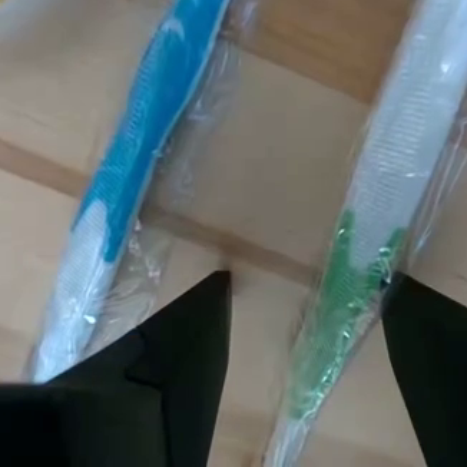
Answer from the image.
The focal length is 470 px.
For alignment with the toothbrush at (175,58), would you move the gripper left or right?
Pretty sure it's left.

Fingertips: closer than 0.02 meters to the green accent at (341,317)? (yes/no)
Yes

